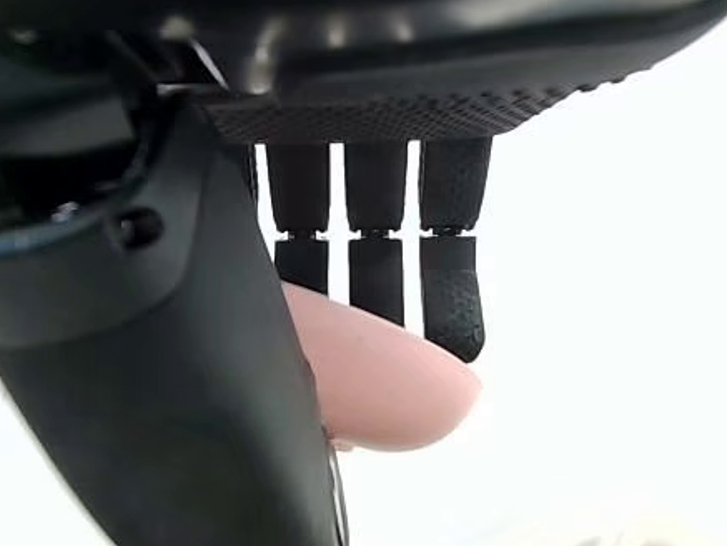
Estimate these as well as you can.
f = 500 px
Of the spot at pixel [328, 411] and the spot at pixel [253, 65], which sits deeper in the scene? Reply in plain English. Depth comparison of the spot at pixel [328, 411] and the spot at pixel [253, 65]: the farther is the spot at pixel [328, 411].
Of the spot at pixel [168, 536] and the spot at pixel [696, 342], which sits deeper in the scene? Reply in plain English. Depth comparison of the spot at pixel [168, 536] and the spot at pixel [696, 342]: the farther is the spot at pixel [696, 342].
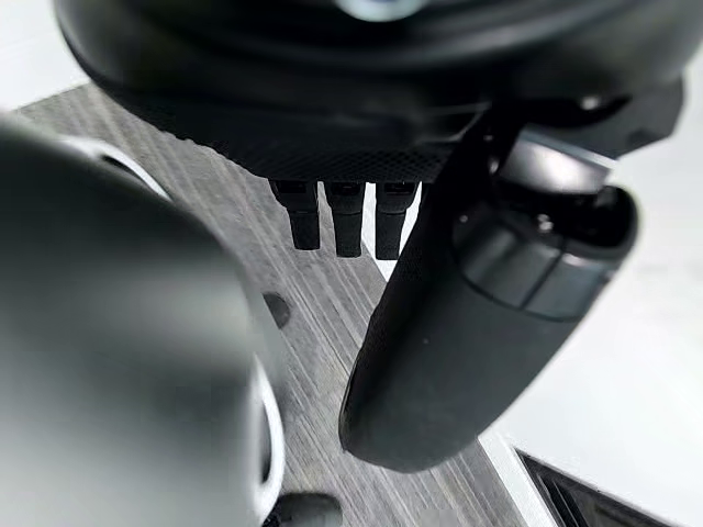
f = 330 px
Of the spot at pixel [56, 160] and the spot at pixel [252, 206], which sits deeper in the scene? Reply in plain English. Depth comparison of the spot at pixel [56, 160] and the spot at pixel [252, 206]: the farther is the spot at pixel [252, 206].
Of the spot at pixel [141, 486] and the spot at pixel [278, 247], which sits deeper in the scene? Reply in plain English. Depth comparison of the spot at pixel [141, 486] and the spot at pixel [278, 247]: the farther is the spot at pixel [278, 247].
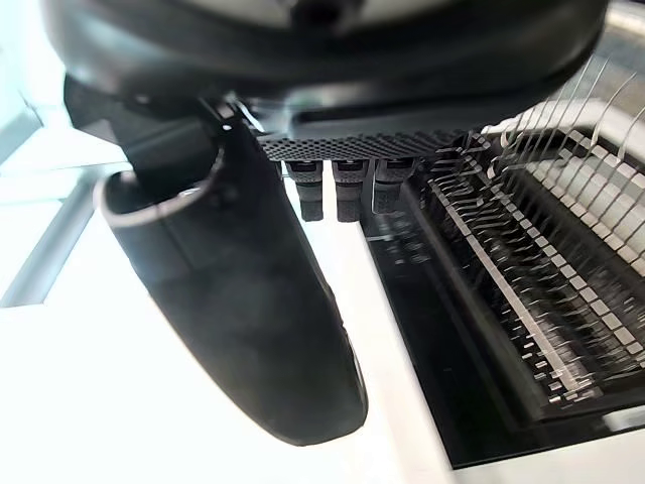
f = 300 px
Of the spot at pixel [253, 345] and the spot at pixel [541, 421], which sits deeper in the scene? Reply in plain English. Depth comparison of the spot at pixel [253, 345] and the spot at pixel [541, 421]: the farther is the spot at pixel [541, 421].
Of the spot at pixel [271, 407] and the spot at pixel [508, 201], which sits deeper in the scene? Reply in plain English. Depth comparison of the spot at pixel [271, 407] and the spot at pixel [508, 201]: the farther is the spot at pixel [508, 201].
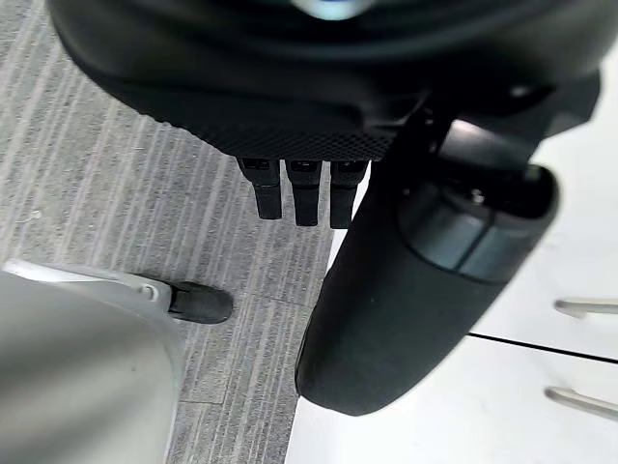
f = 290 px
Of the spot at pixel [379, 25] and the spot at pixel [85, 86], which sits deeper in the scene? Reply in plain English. Depth comparison of the spot at pixel [379, 25] and the spot at pixel [85, 86]: the farther is the spot at pixel [85, 86].
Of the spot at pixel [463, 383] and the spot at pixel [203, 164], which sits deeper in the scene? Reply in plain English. Depth comparison of the spot at pixel [463, 383] and the spot at pixel [203, 164]: the farther is the spot at pixel [203, 164].
